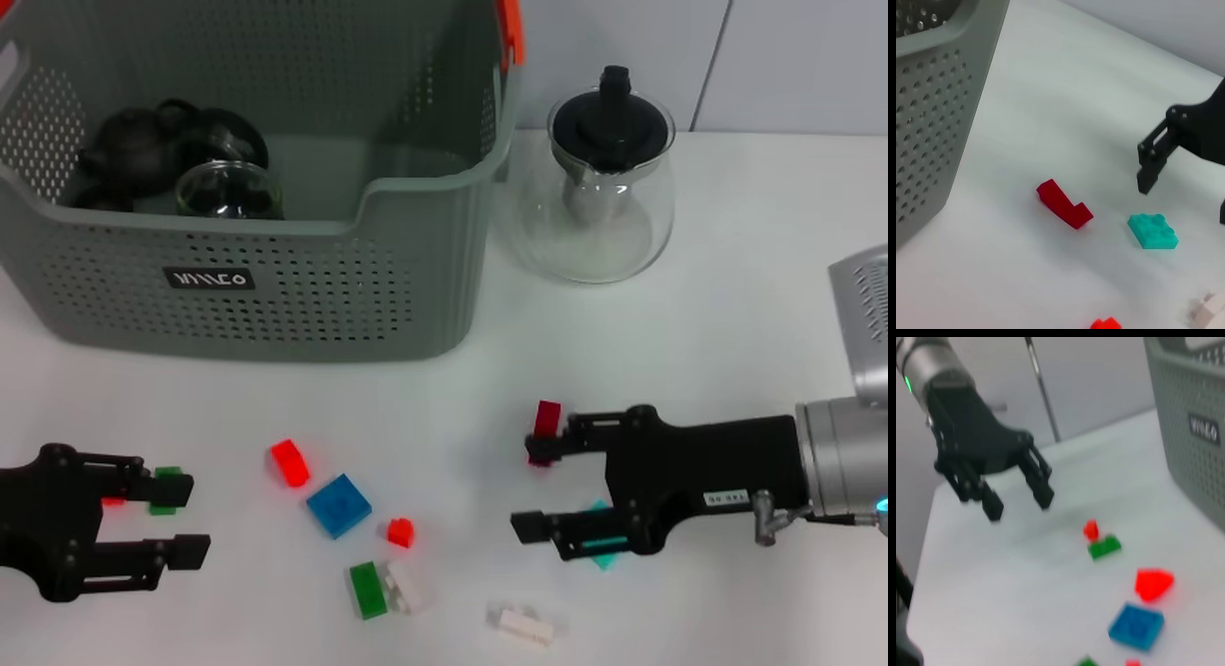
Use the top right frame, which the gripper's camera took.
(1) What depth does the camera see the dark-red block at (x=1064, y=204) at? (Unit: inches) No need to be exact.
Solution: about 17in
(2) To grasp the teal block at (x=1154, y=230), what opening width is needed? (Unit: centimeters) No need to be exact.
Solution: about 4cm
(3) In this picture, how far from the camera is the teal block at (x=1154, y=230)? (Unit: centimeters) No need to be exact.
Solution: about 43cm
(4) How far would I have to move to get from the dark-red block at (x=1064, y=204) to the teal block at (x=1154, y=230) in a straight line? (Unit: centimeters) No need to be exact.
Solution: about 8cm
